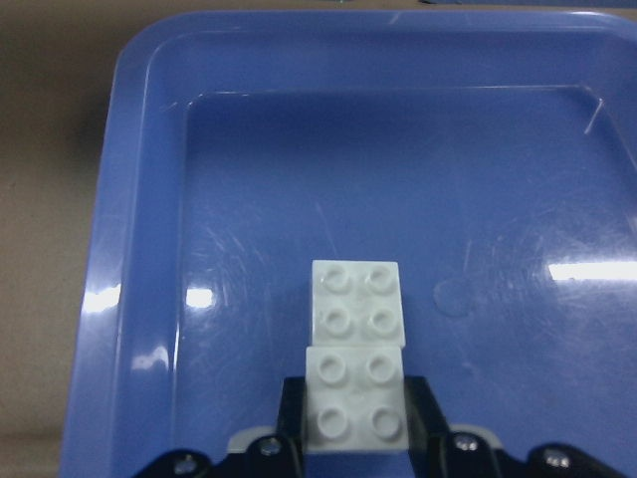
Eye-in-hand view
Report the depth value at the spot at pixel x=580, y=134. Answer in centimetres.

Around 23.6 cm.

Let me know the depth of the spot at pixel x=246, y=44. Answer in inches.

Around 8.6 in.

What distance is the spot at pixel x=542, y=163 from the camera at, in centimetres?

Around 22.6 cm.

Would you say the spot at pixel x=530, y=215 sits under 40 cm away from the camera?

Yes.

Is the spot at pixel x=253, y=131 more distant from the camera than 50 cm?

No.

